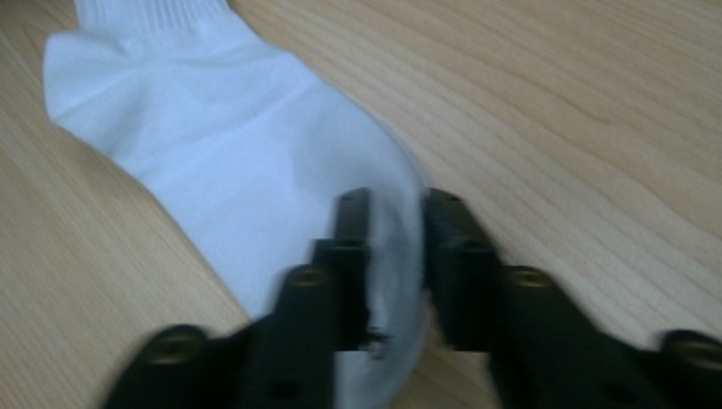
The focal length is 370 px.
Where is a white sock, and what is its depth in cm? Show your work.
Pixel: (201, 106)
Opposite edges: (193, 240), (340, 93)
Apparent span = √((340 - 193)² + (240 - 93)²) = 208 px
Physical span ≈ 8.1 cm
Distance from the camera = focal length × physical span / apparent span = 370 × 8.1 / 208 = 14.4 cm
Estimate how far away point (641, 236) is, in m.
0.13
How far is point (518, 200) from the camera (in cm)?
14.2
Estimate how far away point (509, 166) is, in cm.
14.6
